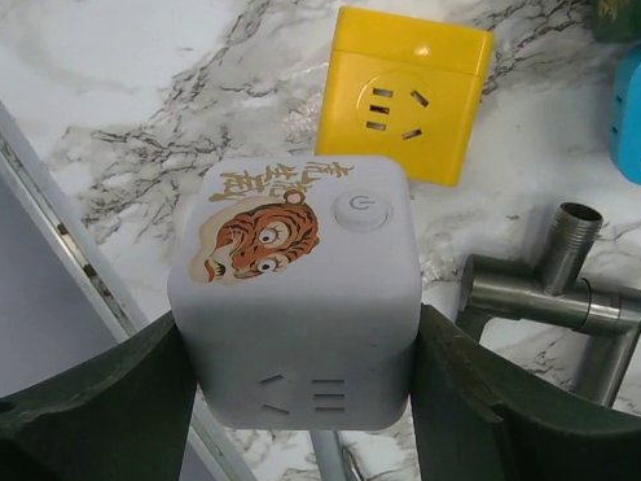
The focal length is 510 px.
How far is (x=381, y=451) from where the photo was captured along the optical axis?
0.313 m

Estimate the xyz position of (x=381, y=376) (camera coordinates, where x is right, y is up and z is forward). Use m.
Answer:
(0.014, -0.032, 0.120)

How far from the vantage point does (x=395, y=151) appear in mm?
199

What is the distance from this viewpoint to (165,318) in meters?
0.125

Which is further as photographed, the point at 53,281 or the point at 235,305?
the point at 53,281

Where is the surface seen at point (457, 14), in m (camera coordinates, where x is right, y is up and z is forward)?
(0.063, 0.104, 0.234)

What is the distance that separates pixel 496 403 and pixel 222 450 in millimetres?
314

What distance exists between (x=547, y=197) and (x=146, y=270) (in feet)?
0.743

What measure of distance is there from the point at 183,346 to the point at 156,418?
0.83 inches

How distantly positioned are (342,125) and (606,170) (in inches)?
5.41

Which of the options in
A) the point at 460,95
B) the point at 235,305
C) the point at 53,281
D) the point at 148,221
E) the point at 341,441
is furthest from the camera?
the point at 53,281

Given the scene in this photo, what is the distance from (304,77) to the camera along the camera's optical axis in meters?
0.254

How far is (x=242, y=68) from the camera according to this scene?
25.8 centimetres

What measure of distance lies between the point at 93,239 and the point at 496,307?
236 mm

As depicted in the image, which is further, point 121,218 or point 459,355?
point 121,218

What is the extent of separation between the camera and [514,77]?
0.778 ft

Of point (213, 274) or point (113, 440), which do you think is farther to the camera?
point (213, 274)

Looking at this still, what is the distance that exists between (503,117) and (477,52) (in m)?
0.068

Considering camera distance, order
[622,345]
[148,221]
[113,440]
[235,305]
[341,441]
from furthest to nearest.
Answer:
[341,441] > [148,221] > [622,345] > [235,305] > [113,440]

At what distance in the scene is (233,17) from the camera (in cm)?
25.2

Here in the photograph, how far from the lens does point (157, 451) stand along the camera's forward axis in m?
0.105

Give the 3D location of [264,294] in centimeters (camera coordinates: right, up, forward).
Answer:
(-1.2, -1.1, 10.6)

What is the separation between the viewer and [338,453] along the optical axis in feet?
1.020
